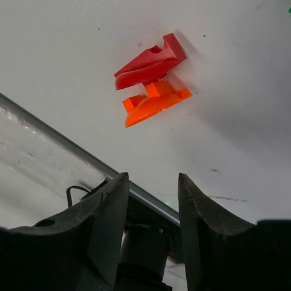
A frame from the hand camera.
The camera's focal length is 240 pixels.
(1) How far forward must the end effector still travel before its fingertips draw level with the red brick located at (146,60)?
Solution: 6.3 centimetres
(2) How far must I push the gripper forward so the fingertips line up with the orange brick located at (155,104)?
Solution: 4.6 centimetres
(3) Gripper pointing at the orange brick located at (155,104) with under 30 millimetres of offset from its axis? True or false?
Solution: true
